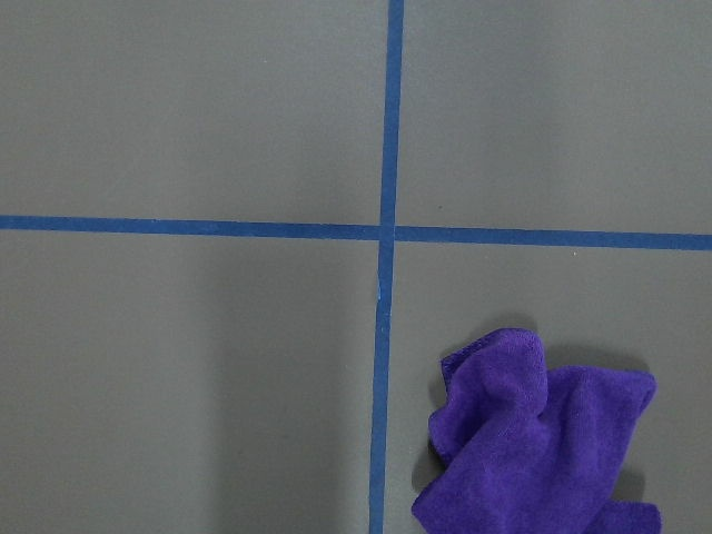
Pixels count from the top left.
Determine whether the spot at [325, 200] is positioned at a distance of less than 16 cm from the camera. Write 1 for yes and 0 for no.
0
